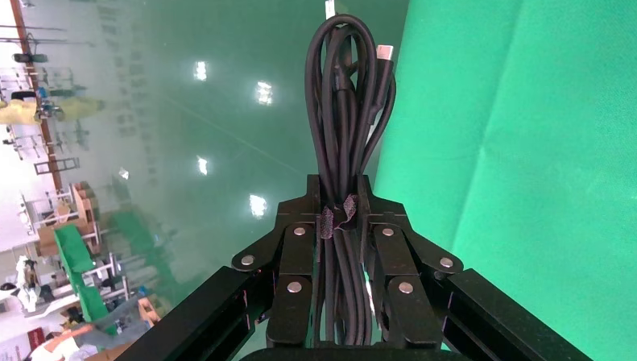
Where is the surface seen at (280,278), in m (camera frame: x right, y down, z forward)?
(-0.011, 0.027, 0.098)

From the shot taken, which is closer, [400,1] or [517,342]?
[517,342]

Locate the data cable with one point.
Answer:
(342, 104)

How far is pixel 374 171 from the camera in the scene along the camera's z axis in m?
0.451

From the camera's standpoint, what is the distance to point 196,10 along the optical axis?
25.47 inches

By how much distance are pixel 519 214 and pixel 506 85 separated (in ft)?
0.411

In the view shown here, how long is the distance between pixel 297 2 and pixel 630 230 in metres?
0.435

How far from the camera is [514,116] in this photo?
1.051ft

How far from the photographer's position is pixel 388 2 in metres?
0.374

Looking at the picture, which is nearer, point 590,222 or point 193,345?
point 193,345

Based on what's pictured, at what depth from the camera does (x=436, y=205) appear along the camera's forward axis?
400 millimetres

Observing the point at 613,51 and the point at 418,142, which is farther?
the point at 418,142

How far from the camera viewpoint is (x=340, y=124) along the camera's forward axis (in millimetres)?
151

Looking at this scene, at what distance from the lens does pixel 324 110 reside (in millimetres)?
150

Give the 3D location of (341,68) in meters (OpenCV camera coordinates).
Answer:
(0.010, -0.047, 0.148)

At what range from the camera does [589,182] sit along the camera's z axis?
29.4 cm

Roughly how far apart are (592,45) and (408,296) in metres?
0.295

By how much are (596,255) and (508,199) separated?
0.084 m
